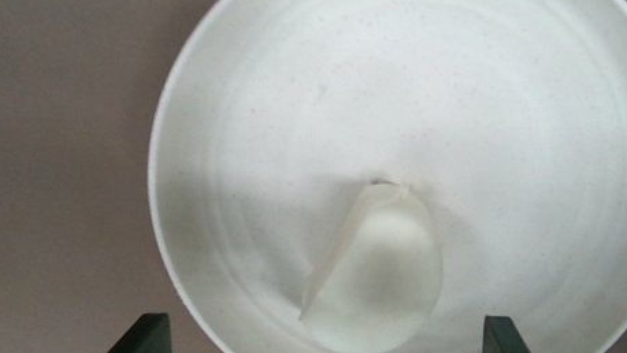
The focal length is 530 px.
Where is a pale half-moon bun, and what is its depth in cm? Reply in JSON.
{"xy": [378, 277], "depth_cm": 21.1}
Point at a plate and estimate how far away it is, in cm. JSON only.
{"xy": [508, 86], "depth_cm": 20.8}
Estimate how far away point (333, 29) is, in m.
0.20
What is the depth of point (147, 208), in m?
0.23
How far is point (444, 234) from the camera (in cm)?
22.3
